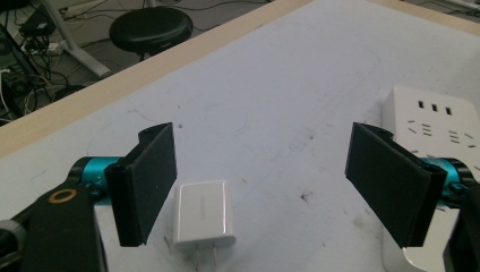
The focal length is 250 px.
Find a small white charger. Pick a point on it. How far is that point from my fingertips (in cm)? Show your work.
Where the fingertips would meet: at (261, 152), depth ≈ 11.4 cm
Small white charger: at (204, 221), depth ≈ 18.6 cm
Forward = object depth - fingertip depth = 18.6 - 11.4 = 7.2 cm
Right of the fingertips ≈ -3.7 cm
Down from the fingertips ≈ 5.7 cm
Straight-line distance = √(forward² + right² + down²) = √(7.2² + (-3.7)² + 5.7²) = 9.9 cm
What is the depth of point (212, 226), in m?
0.184
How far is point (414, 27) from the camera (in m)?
0.459
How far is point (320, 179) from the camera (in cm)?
24.4
